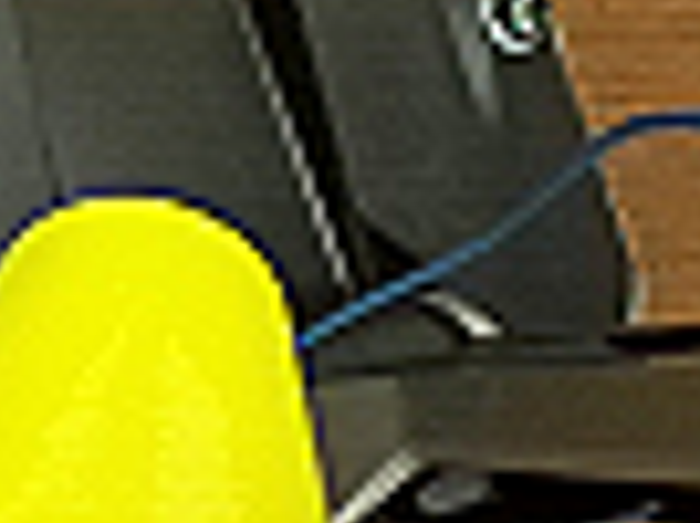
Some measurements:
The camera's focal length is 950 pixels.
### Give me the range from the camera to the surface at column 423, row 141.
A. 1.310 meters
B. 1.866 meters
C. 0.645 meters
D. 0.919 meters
C. 0.645 meters

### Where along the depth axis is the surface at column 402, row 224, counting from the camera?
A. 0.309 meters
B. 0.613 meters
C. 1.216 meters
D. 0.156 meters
B. 0.613 meters

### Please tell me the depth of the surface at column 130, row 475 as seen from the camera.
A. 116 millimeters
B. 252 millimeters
A. 116 millimeters

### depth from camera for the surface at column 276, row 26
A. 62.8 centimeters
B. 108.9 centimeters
A. 62.8 centimeters

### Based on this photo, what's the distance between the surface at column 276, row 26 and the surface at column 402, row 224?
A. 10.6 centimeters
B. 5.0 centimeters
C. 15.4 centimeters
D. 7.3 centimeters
C. 15.4 centimeters

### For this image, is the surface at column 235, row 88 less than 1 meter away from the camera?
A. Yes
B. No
A. Yes

